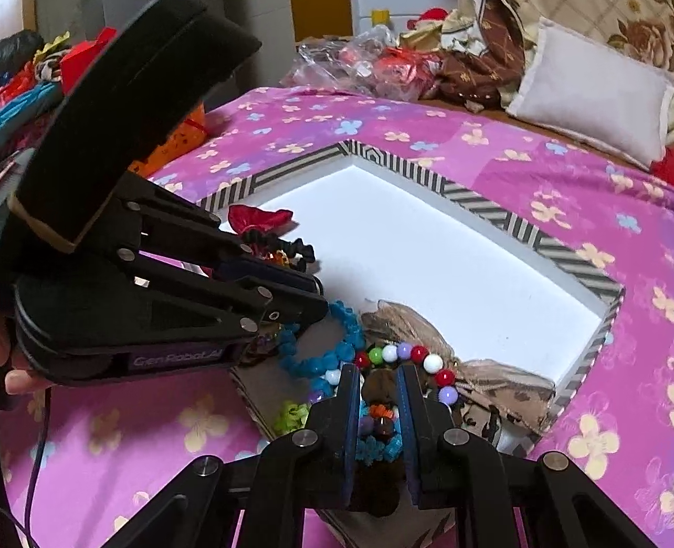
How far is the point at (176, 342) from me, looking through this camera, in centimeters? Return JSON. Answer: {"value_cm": 8.6}
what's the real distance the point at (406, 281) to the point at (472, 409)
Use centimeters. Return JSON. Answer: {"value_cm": 11.8}
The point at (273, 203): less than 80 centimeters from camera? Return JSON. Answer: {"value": true}
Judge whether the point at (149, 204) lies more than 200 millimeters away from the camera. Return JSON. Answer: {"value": false}
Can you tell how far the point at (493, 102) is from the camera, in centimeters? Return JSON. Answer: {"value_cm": 66.9}
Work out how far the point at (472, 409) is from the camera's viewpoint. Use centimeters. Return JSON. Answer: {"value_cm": 13.5}
